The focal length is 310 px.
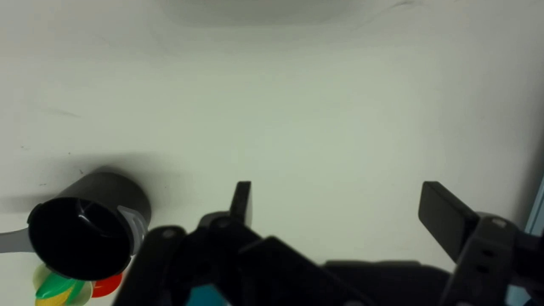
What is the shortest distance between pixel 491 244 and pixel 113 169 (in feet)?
1.40

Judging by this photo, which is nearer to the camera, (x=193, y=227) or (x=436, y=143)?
(x=436, y=143)

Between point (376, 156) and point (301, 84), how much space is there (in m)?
0.14

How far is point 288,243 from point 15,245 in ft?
1.10

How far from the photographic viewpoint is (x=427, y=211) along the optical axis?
0.15 metres

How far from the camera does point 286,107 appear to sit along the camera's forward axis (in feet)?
1.29

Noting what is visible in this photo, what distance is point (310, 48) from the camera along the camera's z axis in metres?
0.37

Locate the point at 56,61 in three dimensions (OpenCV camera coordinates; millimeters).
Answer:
(-259, -111, 373)

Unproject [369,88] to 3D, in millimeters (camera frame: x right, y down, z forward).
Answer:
(120, -82, 388)

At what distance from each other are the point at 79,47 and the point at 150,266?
1.220 ft

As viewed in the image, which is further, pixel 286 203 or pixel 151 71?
pixel 286 203

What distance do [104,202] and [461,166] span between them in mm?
448

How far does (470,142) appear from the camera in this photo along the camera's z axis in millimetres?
413

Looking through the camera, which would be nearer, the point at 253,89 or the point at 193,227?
the point at 253,89

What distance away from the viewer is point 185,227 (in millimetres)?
445

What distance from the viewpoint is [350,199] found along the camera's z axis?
0.44 metres

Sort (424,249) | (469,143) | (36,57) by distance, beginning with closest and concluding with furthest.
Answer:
1. (36,57)
2. (469,143)
3. (424,249)

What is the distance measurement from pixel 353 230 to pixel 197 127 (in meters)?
0.26

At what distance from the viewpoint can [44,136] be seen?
40.1 centimetres

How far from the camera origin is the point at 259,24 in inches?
14.29

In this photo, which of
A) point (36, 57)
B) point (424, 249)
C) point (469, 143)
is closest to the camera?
point (36, 57)

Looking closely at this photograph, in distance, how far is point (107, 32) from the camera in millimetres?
364

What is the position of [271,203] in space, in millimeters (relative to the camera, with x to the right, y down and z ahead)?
(-3, 69, 436)
